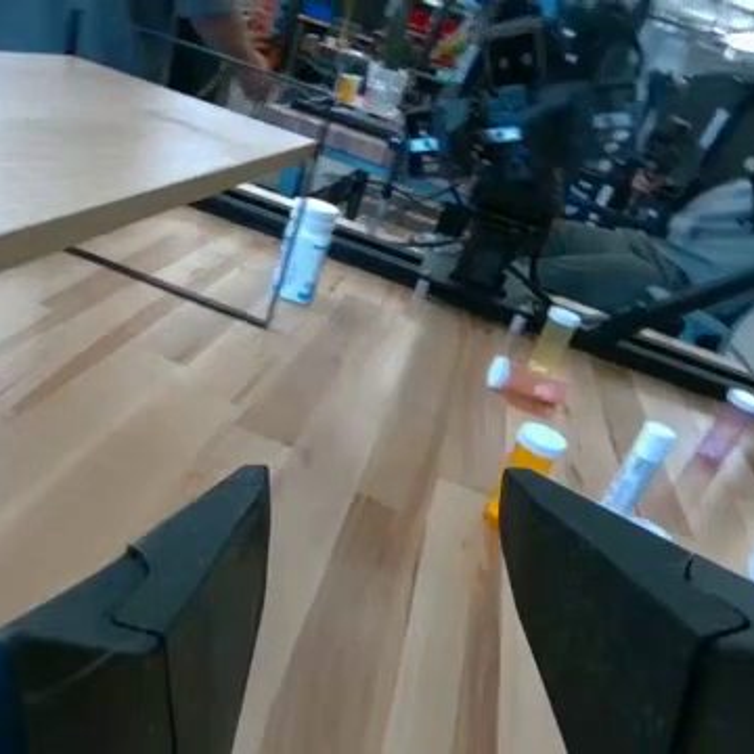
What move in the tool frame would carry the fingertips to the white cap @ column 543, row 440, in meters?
0.102 meters to the right, 0.101 meters down, 0.242 meters forward
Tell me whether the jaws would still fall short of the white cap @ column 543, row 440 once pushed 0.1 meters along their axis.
yes
